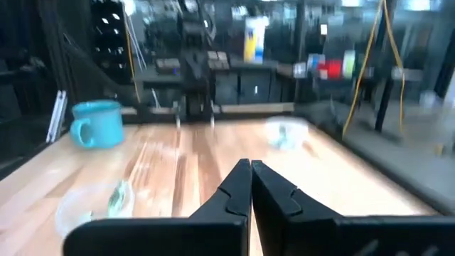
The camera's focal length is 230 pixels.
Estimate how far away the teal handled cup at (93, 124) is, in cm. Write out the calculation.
Real size ≈ 10.8 cm
Edges: (72, 124), (121, 124)
Size in the image = 121 − 72 = 49 px
Distance = focal length × real size ÷ size in the image = 230 × 10.8 ÷ 49 = 50.7 cm
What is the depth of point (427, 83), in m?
3.359
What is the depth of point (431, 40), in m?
3.187
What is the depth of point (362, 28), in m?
2.872
